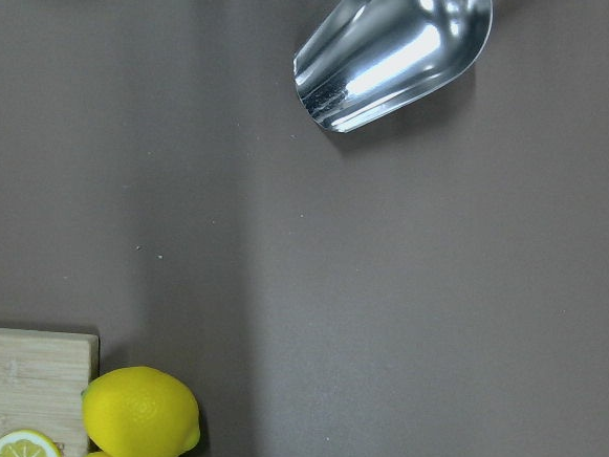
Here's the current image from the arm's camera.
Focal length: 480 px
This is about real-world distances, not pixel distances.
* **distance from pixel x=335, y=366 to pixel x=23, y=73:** 346 millimetres
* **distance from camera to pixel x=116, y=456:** 350 millimetres
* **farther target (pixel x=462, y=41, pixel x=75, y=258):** pixel x=75, y=258
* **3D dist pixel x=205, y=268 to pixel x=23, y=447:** 202 millimetres
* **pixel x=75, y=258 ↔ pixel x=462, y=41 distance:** 343 millimetres
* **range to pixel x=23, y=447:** 387 millimetres
